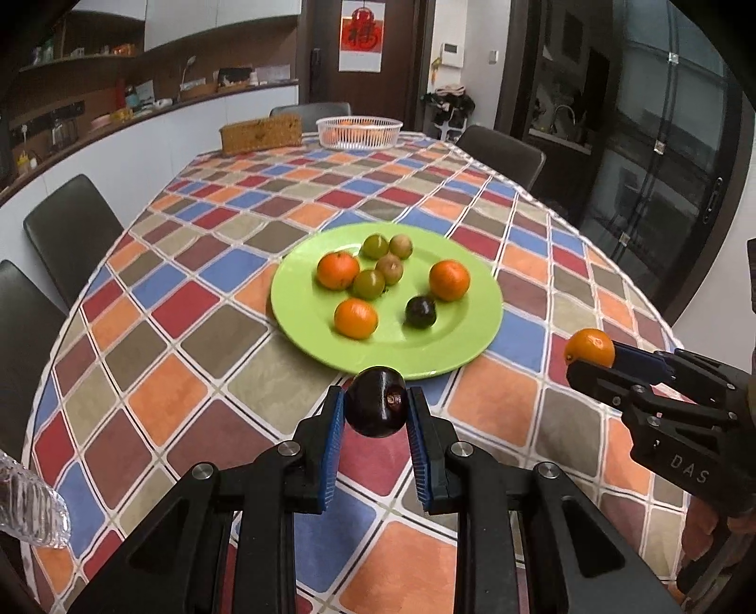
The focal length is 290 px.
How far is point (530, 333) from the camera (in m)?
0.261
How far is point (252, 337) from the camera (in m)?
0.240
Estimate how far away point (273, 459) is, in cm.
7.0
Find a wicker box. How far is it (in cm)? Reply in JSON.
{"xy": [282, 131], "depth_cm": 70.9}
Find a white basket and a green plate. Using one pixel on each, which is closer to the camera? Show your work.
White basket: pixel (363, 133), depth ≈ 68.4 cm
Green plate: pixel (466, 327), depth ≈ 24.4 cm
Comparison: 24.4 < 68.4
Closer to the camera: green plate
